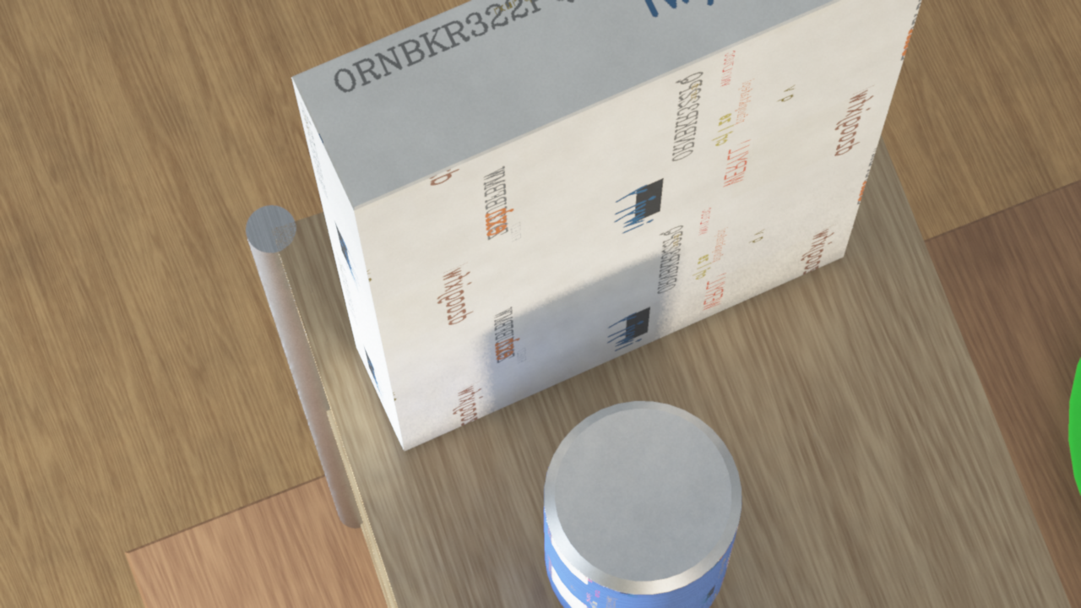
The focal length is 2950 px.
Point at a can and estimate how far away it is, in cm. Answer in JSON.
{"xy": [640, 510], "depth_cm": 109.7}
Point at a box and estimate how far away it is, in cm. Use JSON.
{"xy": [584, 179], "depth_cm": 99.0}
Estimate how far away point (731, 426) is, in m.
1.220
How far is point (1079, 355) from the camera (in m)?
1.793
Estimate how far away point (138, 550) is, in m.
1.762
